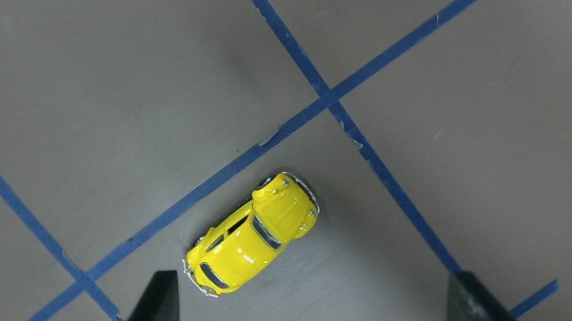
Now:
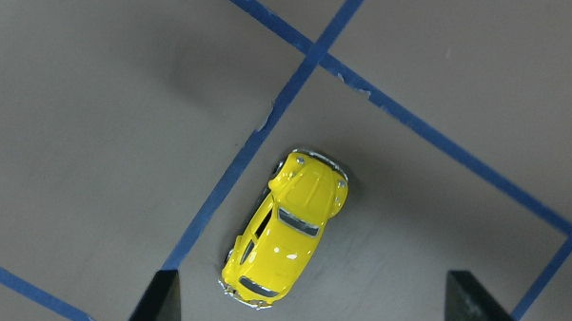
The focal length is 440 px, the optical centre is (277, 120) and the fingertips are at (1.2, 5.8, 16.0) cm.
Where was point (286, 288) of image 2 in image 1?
[237, 285]
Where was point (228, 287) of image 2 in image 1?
[188, 267]
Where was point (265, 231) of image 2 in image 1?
[236, 231]
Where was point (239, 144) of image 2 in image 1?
[239, 151]
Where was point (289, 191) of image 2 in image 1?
[268, 205]
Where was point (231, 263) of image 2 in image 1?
[199, 248]
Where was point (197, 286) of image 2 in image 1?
[162, 258]
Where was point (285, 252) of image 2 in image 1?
[246, 254]
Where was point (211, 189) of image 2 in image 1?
[203, 181]
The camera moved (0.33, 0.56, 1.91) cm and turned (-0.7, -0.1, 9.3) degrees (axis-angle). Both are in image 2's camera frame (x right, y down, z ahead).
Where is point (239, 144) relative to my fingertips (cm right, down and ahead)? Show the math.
In image 1: (239, 151)
Lens distortion: small
With the camera's turn undone = (239, 151) rotated by (0.7, 0.1, -9.3) degrees = (245, 151)
Parallax in y = 151 - 144 = 7 px, too small to triangulate
Depth ≈ 29.9 cm
Right of the camera = (x - centre x) · depth / focal length = (239 - 277) · 29.9 / 440 = -2.6 cm
Down from the camera = (y - centre y) · depth / focal length = (144 - 120) · 29.9 / 440 = 1.6 cm
Offset = (right, down, depth) - fingertips = (-2.6, 1.6, 29.9) - (1.2, 5.8, 16.0) = (-3.8, -4.2, 13.9) cm
Between the fingers? no
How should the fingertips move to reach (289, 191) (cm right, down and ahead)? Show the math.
In image 1: (268, 205)
Lens distortion: small
With the camera's turn undone = (268, 205) rotated by (0.7, 0.1, -9.3) degrees = (282, 200)
Parallax in y = 200 - 191 = 9 px, too small to triangulate
Depth ≈ 27.8 cm
Right of the camera = (x - centre x) · depth / focal length = (289 - 277) · 27.8 / 440 = 0.8 cm
Down from the camera = (y - centre y) · depth / focal length = (191 - 120) · 27.8 / 440 = 4.5 cm
Offset = (right, down, depth) - fingertips = (0.8, 4.5, 27.8) - (1.2, 5.8, 16.0) = (-0.4, -1.3, 11.8) cm
Between the fingers? no
